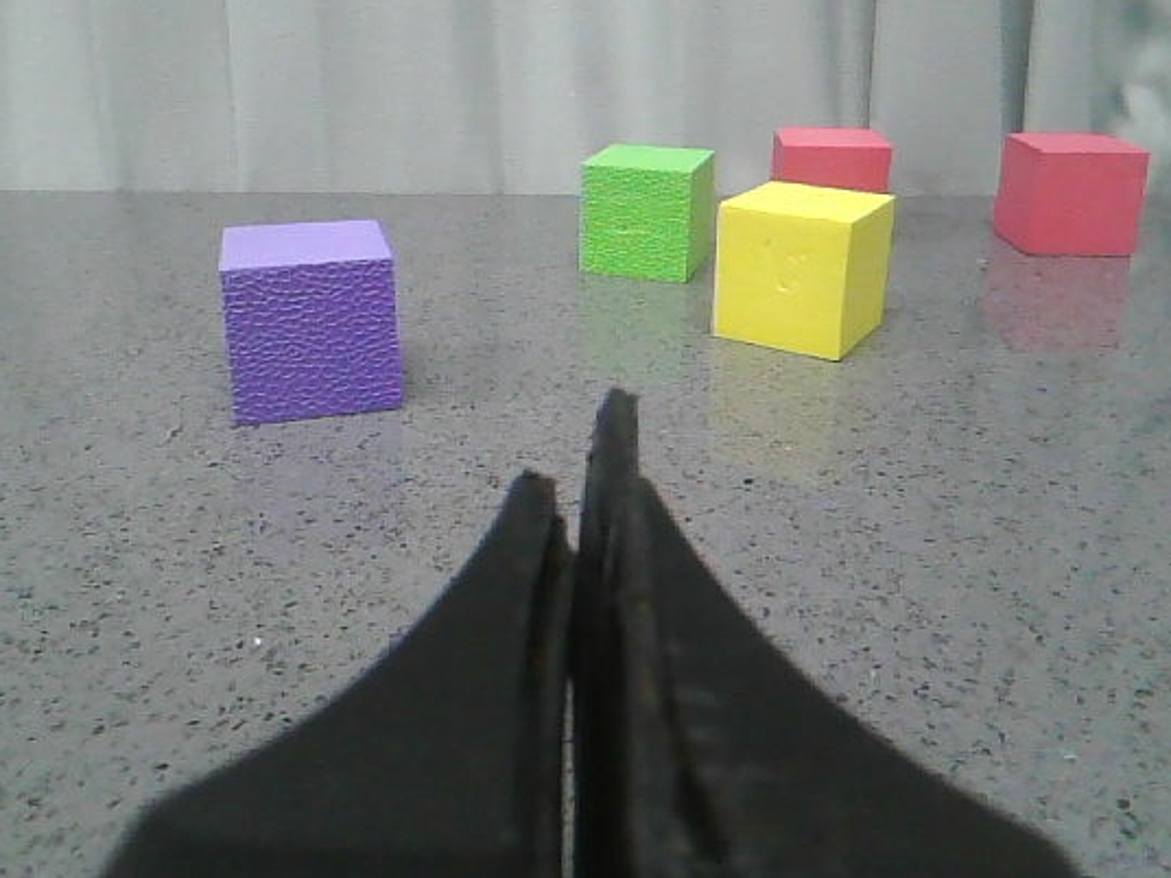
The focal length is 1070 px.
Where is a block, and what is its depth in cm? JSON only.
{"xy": [309, 287], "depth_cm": 38.1}
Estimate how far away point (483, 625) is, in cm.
8.5
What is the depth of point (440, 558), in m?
0.308
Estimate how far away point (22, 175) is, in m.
0.741
